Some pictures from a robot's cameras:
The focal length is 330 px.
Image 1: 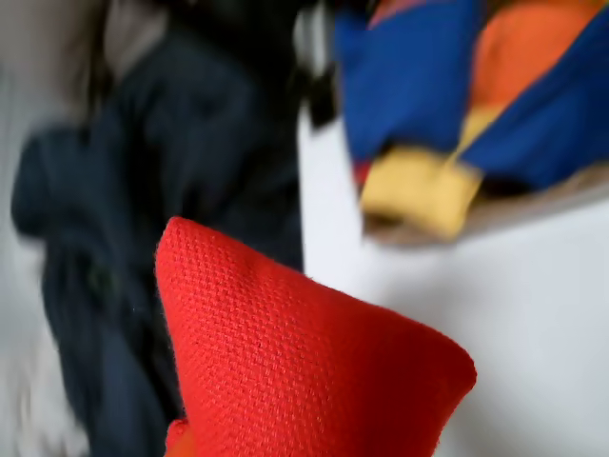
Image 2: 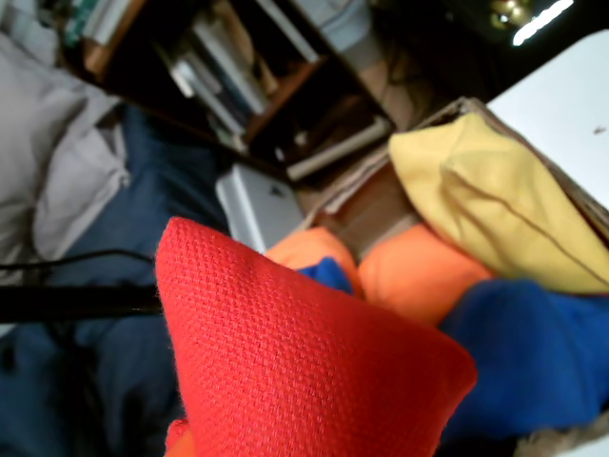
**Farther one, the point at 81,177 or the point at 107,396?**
The point at 81,177.

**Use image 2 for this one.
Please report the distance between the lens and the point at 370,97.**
623mm.

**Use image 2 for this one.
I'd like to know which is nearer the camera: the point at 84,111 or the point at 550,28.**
The point at 550,28.

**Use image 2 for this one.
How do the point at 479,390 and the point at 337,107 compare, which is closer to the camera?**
The point at 479,390.

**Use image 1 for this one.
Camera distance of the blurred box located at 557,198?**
167mm.

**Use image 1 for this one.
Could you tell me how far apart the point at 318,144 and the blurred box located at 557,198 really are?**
198mm.

